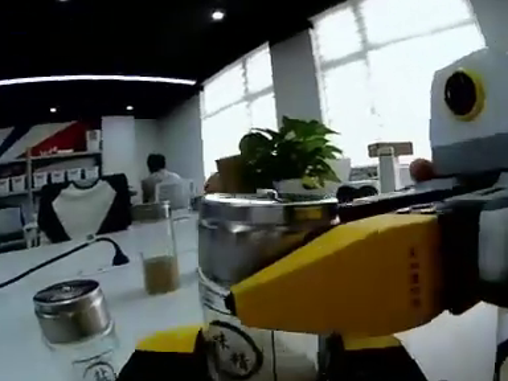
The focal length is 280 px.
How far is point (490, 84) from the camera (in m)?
0.090
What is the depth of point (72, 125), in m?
4.023
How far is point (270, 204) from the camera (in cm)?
6.6
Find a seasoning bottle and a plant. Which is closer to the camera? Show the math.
Seasoning bottle: pixel (151, 217), depth ≈ 33.4 cm
Plant: pixel (295, 151), depth ≈ 96.1 cm
Comparison: 33.4 < 96.1
Answer: seasoning bottle
